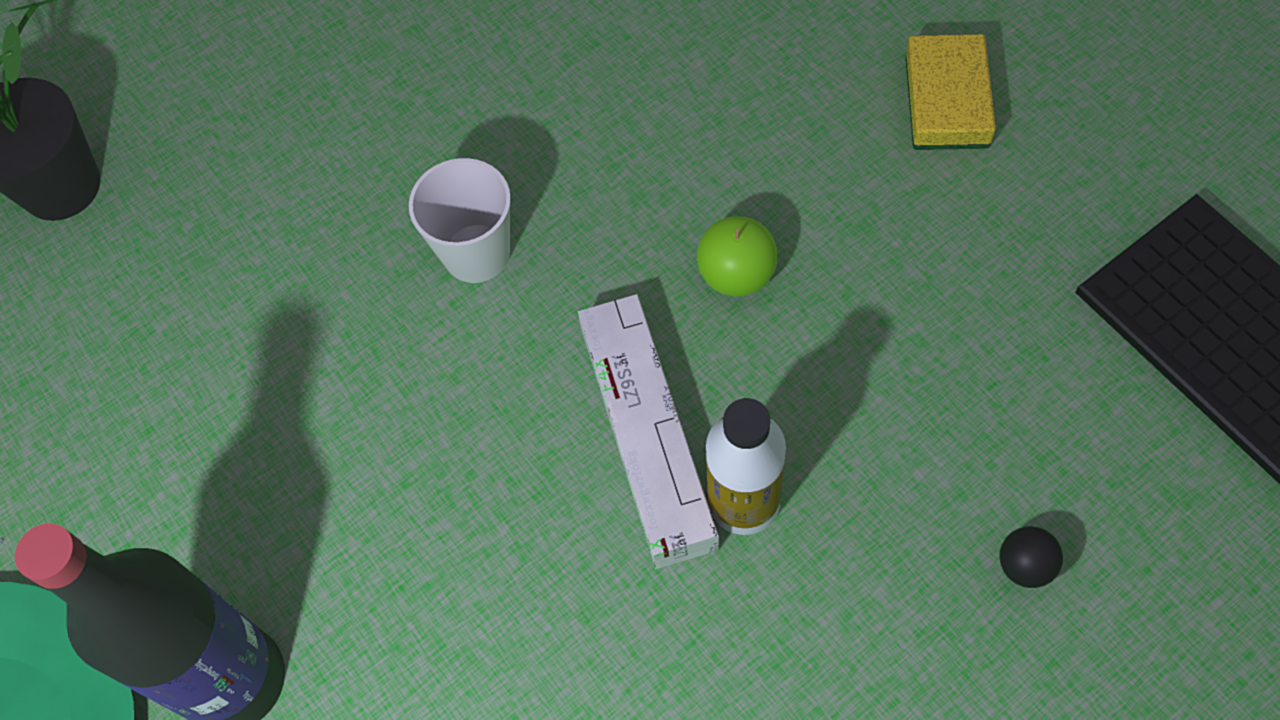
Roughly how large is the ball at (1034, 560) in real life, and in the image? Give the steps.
Physical size: about 4.2 cm
Edges: (1009, 535), (1053, 579)
Size in pixels = sqrt((1053 - 1009)^2 + (579 - 535)^2) = 62 px
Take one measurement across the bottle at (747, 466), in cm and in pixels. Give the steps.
Physical size: about 5.0 cm
Edges: (707, 466), (783, 466)
Size in pixels = 783 - 707 = 76 px
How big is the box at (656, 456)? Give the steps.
Physical size: about 20.5 cm
Edges: (609, 302), (688, 558)
Size in pixels = sqrt((688 - 609)^2 + (558 - 302)^2) = 268 px
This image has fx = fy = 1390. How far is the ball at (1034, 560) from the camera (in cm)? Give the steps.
Depth = focal length * physical size / size in pixels = 1390 * 4.2 / 62 = 94.2 cm
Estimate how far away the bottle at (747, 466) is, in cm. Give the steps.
Depth = focal length * physical size / size in pixels = 1390 * 5.0 / 76 = 91.4 cm
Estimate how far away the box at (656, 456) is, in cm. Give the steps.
Depth = focal length * physical size / size in pixels = 1390 * 20.5 / 268 = 106.3 cm
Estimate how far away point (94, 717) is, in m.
0.970
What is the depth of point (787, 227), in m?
1.117
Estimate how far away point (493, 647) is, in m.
0.986
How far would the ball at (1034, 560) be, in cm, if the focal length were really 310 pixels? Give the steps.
Depth = focal length * physical size / size in pixels = 310 * 4.2 / 62 = 21.0 cm
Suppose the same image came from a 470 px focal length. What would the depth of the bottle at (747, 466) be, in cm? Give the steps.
Depth = focal length * physical size / size in pixels = 470 * 5.0 / 76 = 30.9 cm
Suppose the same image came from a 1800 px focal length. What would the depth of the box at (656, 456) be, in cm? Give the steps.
Depth = focal length * physical size / size in pixels = 1800 * 20.5 / 268 = 137.7 cm
